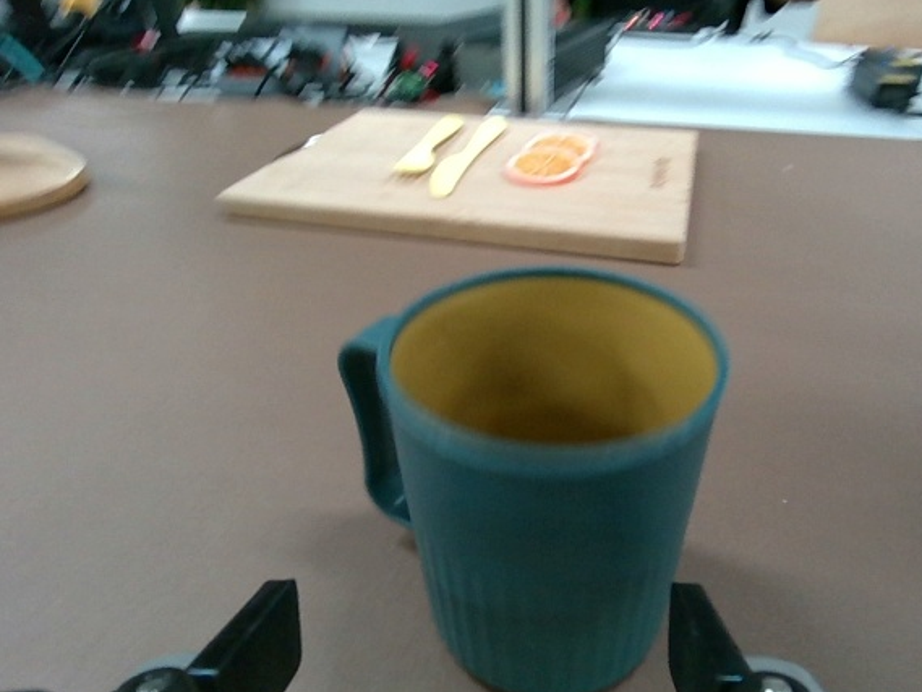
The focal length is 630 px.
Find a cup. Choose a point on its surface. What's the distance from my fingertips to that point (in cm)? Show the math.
Where the fingertips would meet: pixel (484, 618), depth ≈ 16.4 cm
Cup: pixel (551, 456), depth ≈ 12.5 cm
Forward = object depth − fingertip depth = 12.5 − 16.4 = -3.9 cm
Right of the fingertips ≈ 1.6 cm
Down from the fingertips ≈ -4.7 cm
Distance = √(forward² + right² + down²) = √((-3.9)² + 1.6² + (-4.7)²) = 6.3 cm
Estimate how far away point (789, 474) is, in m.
0.246
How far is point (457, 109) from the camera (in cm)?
69.8
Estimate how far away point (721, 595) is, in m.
0.203
